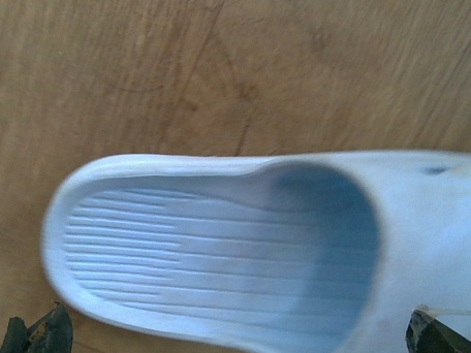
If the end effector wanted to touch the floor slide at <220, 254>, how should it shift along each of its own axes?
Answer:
0.1 centimetres to the right; 3.5 centimetres down; 8.4 centimetres forward
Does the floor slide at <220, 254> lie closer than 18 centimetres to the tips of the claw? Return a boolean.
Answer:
True
